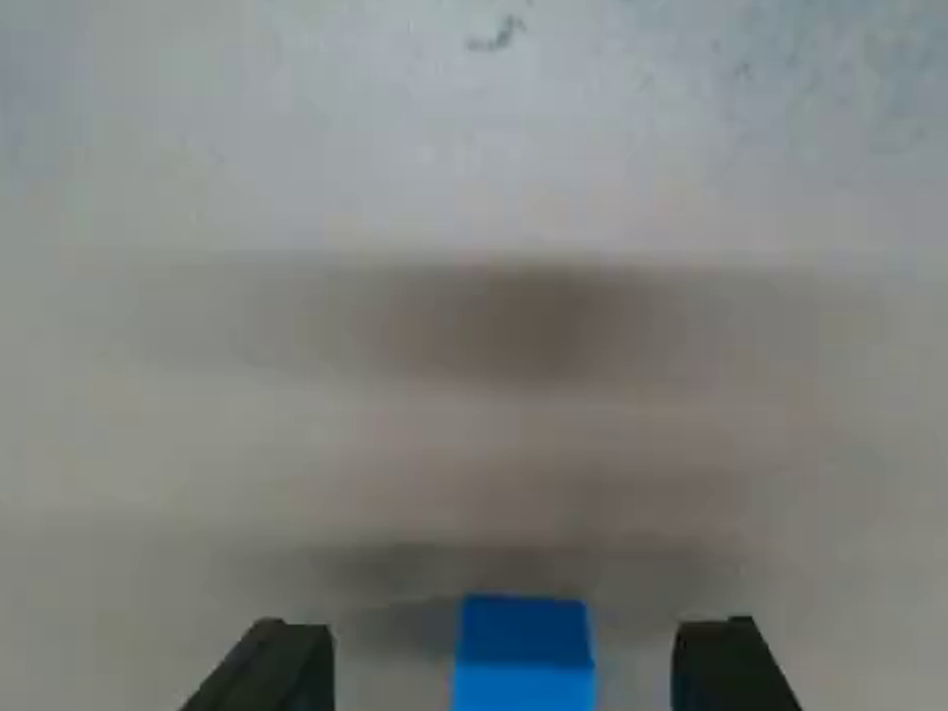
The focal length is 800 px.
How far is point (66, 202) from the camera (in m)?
0.196
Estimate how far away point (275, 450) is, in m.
0.214
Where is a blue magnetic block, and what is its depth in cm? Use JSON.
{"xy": [520, 687], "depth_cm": 19.5}
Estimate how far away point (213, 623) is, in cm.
22.5
